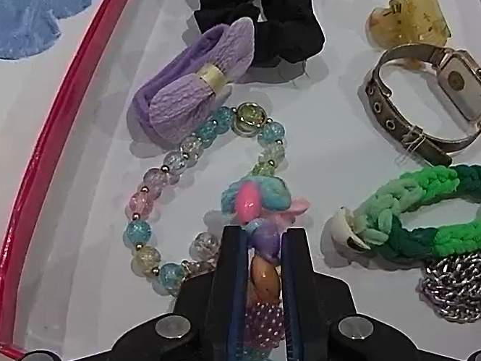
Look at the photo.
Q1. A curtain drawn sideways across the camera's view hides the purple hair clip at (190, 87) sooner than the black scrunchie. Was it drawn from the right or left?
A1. left

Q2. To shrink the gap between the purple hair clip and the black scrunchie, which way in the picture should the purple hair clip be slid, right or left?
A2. right

